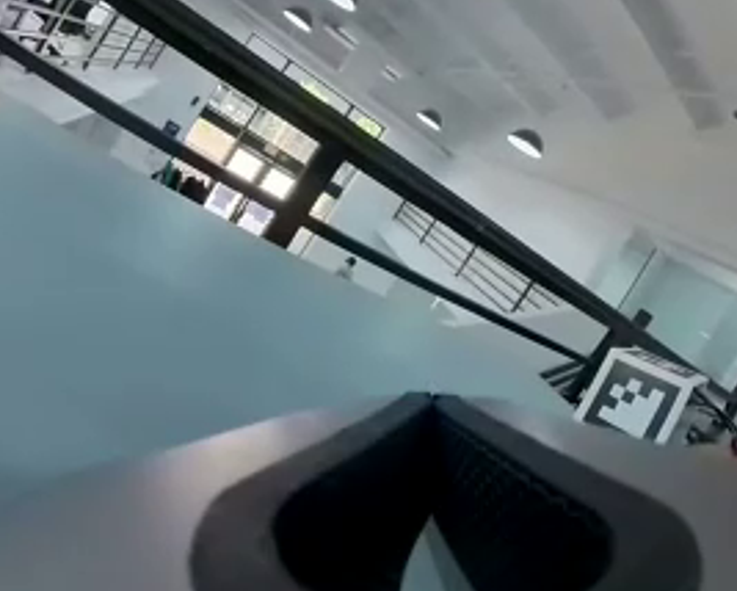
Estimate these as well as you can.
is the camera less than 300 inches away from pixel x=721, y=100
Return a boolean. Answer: true
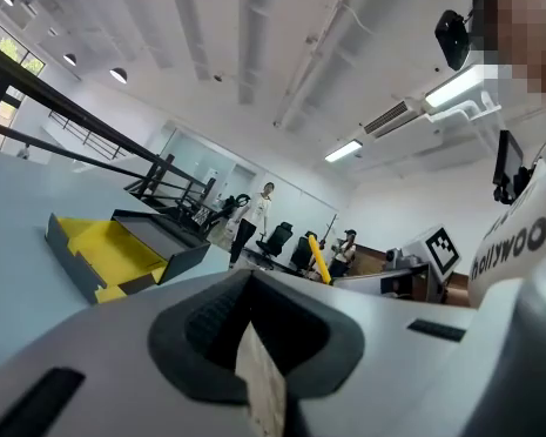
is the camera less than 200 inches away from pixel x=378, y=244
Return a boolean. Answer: true
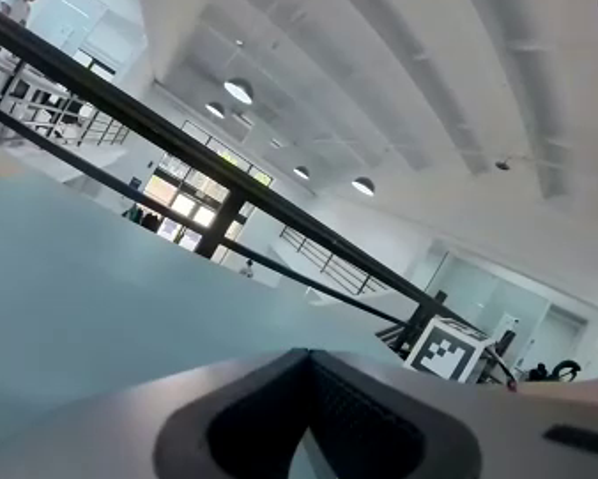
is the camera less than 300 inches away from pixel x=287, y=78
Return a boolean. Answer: true
